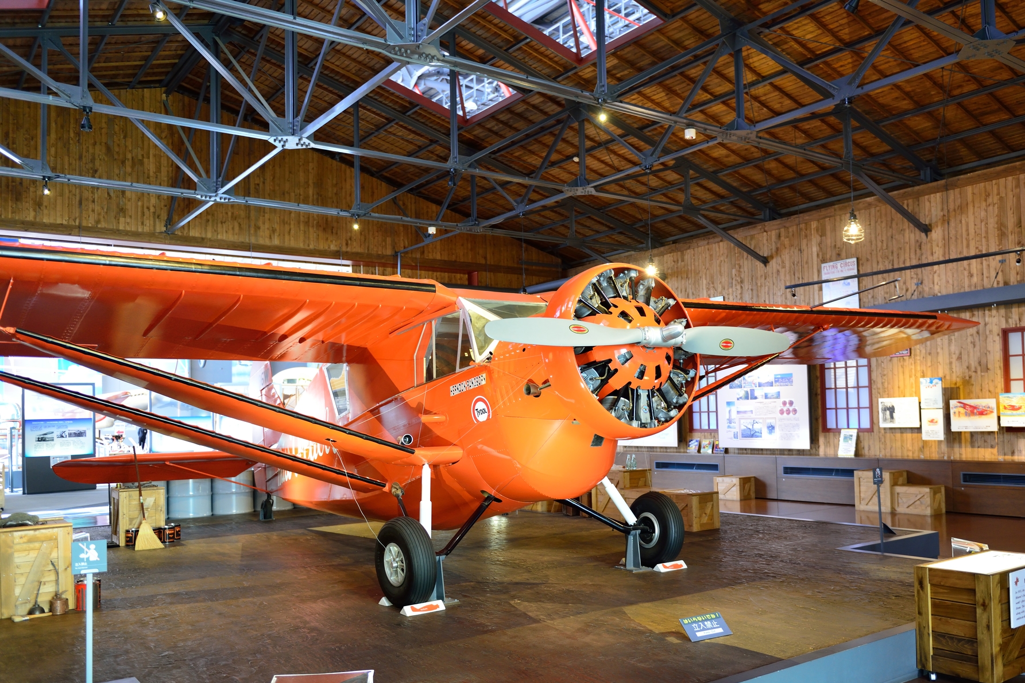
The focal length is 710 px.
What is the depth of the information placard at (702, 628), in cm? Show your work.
Endpoints: (679, 620), (732, 632)
Actual size ≈ 33.1 cm
Size in the image = √((732 - 679)² + (632 - 620)²) = 54 px
Distance = focal length × actual size / size in the image = 710 × 33.1 / 54 = 435.2 cm
